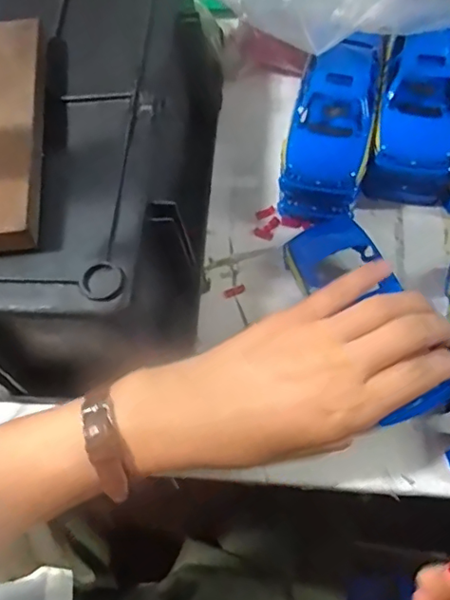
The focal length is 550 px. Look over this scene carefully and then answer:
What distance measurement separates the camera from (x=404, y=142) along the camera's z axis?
13.51 inches

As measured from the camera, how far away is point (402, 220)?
14.58 inches

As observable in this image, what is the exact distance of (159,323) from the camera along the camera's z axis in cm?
34.6

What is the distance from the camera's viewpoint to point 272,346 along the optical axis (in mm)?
261

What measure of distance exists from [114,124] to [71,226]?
6.8cm

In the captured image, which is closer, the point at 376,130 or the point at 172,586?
the point at 376,130

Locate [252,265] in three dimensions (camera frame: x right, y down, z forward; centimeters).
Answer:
(1.8, -2.3, 36.3)

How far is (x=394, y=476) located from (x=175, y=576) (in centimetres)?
30.1

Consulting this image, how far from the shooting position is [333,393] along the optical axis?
0.247m

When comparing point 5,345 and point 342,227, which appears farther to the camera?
point 342,227

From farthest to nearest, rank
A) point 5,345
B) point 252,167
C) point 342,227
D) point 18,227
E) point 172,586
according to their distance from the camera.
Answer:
point 172,586 → point 252,167 → point 342,227 → point 5,345 → point 18,227

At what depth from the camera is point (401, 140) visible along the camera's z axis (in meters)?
0.344

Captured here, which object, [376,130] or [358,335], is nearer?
[358,335]

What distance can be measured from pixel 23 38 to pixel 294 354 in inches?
9.57

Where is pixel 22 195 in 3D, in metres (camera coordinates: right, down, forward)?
(-0.098, -0.051, 0.267)

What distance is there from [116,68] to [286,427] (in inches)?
9.03

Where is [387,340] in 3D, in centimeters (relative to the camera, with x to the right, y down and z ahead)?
(7.7, 1.9, 25.9)

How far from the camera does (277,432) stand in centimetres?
24.7

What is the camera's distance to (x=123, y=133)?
0.987 ft

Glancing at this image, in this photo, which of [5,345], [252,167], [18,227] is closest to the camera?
[18,227]

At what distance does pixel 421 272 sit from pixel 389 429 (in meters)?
0.106

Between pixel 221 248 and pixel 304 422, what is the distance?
0.158 metres

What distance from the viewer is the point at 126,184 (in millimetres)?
285
